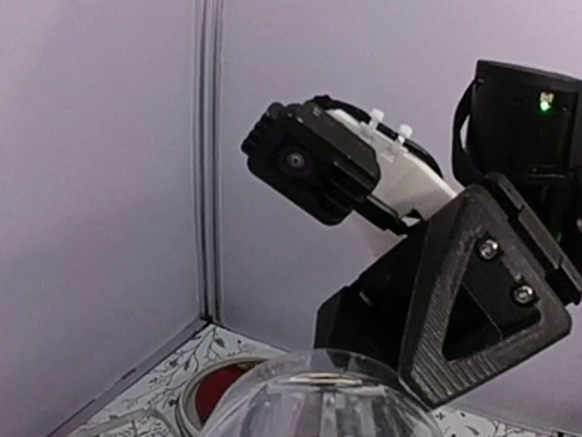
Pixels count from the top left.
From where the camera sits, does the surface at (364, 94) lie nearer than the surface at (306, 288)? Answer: yep
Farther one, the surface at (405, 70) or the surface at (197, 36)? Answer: the surface at (197, 36)
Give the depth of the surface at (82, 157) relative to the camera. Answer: about 60.5 cm
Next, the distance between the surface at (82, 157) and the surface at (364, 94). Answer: about 38.3 cm
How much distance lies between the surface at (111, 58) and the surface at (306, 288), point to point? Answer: about 47.3 cm
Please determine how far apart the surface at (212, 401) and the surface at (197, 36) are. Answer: about 53.5 cm
